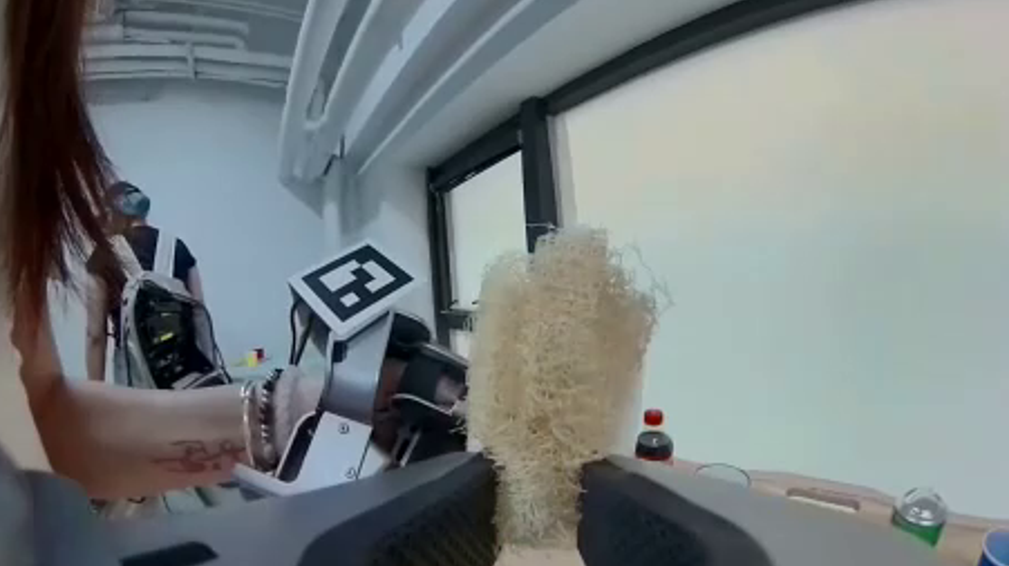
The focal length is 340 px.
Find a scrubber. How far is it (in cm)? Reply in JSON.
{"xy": [551, 374], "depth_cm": 10.3}
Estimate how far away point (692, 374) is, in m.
0.930
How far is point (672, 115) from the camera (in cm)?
91.0
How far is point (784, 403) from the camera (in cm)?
73.2
